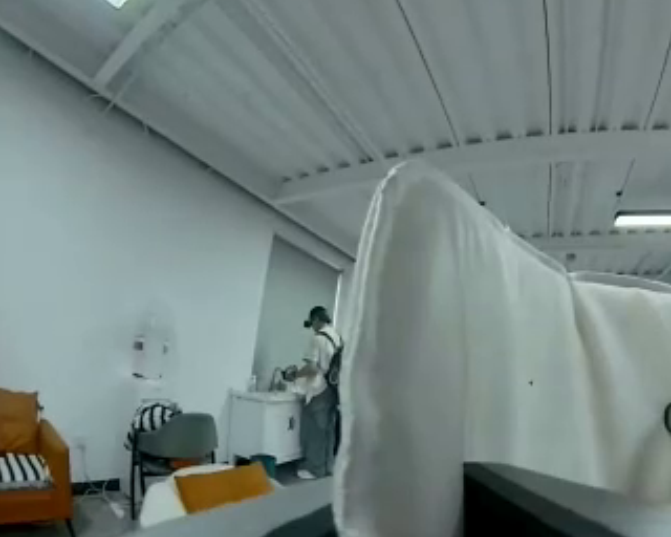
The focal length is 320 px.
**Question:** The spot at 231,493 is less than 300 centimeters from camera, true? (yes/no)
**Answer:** Yes.

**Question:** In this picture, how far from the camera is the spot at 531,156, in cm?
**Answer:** Maybe 196.3 centimeters.

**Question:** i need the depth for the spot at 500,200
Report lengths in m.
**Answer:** Maybe 2.867 meters.

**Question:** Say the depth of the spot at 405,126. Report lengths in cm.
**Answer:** I'd say 229.2 centimeters.

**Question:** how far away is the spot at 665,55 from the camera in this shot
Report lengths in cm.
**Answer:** I'd estimate 100.8 centimeters.

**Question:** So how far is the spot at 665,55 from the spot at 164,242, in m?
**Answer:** About 3.617 meters, straight-line.

